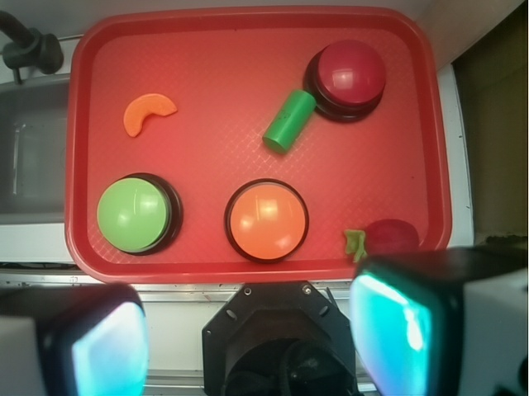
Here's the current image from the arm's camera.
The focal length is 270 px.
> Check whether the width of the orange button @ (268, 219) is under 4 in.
yes
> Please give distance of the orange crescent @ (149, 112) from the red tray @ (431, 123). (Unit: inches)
12 in
